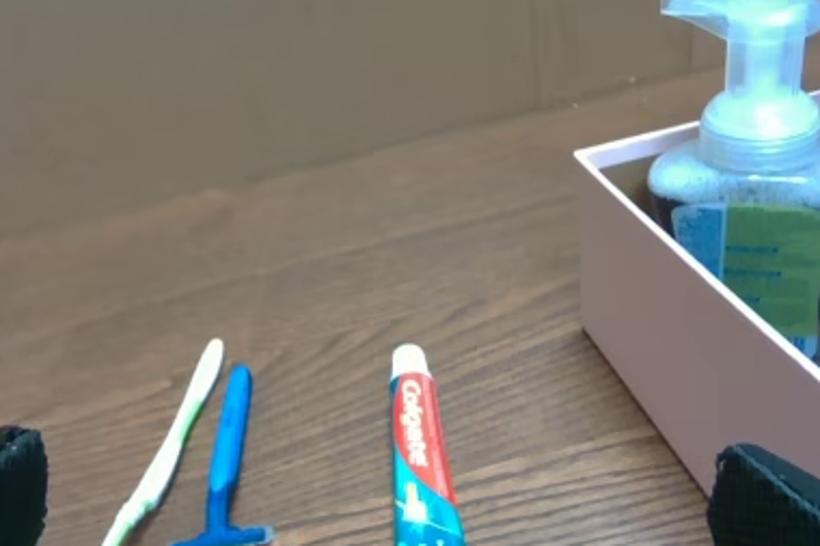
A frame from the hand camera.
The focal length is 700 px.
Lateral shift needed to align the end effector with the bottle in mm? 142 right
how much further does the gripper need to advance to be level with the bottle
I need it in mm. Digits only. 167
